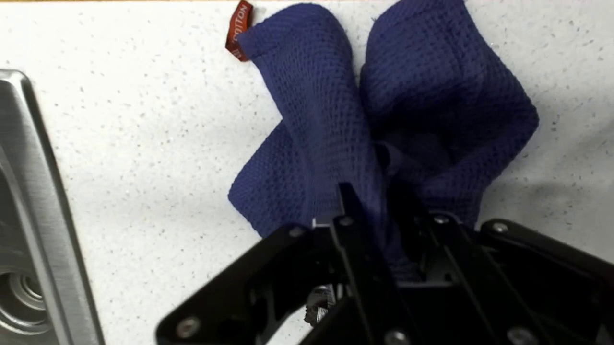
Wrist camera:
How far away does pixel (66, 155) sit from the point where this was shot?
261 mm

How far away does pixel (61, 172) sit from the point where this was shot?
266 mm

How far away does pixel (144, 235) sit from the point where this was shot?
283 mm

